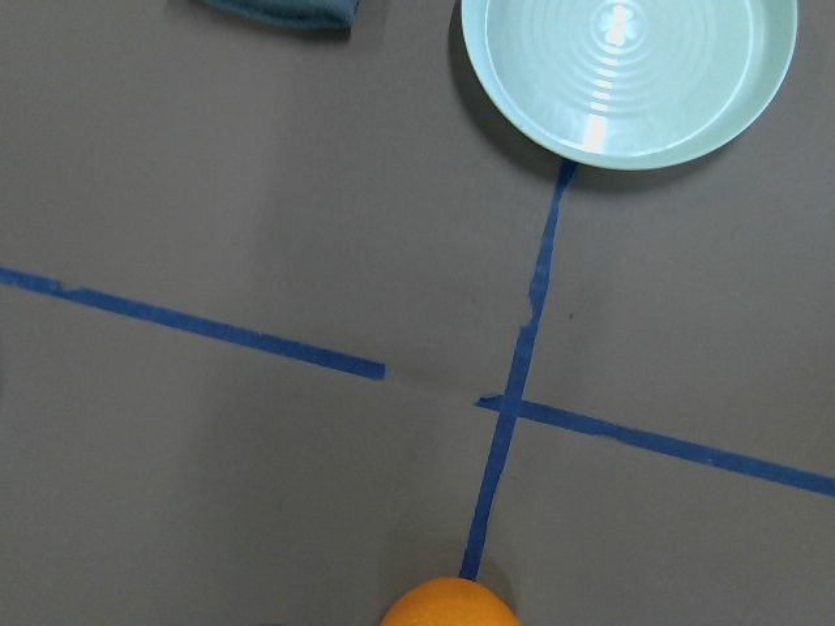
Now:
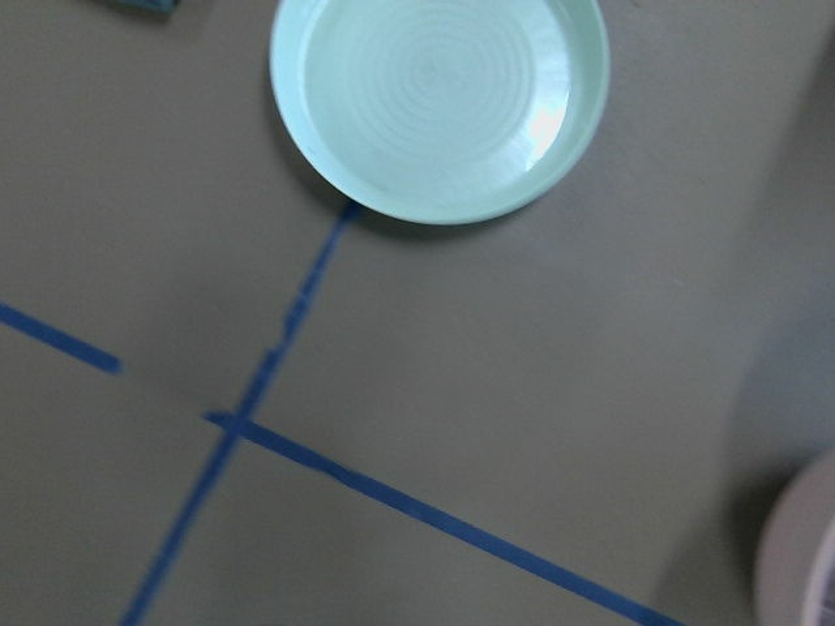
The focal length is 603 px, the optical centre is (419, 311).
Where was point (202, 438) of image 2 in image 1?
[481, 425]
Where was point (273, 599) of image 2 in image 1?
[587, 572]
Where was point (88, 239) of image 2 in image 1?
[325, 259]
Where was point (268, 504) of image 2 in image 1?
[558, 478]
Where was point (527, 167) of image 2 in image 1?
[730, 97]
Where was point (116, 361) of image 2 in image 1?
[381, 367]
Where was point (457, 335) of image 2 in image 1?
[702, 273]
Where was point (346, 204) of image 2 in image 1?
[559, 168]
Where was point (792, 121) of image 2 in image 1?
out of view
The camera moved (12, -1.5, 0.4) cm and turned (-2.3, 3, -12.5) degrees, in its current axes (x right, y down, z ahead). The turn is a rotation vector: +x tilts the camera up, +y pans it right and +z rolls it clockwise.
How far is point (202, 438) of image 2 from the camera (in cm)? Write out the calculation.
Same point in image 1: (481, 425)
Lens distortion: small
With the camera's turn undone = (481, 425) rotated by (2.3, -3, 12.5) degrees = (426, 407)
Parallax in x = 426 - 202 = 224 px
Pixels from centre = 426 - 419 = 7 px
Depth = (focal length * move right - pixels from centre * move ahead) / parallax = (603 * 12 - 7 * 0.4) / 224 = (7236 - 2.8) / 224 = 7233.2 / 224 = 32.3 cm
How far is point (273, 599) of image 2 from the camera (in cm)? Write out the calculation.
Same point in image 1: (587, 572)
Lens distortion: small
With the camera's turn undone = (587, 572) rotated by (2.3, -3, 12.5) degrees = (495, 567)
Parallax in x = 495 - 273 = 222 px
Pixels from centre = 495 - 419 = 76 px
Depth = (focal length * move right - pixels from centre * move ahead) / parallax = (603 * 12 - 76 * 0.4) / 222 = (7236 - 30.4) / 222 = 7205.6 / 222 = 32.5 cm
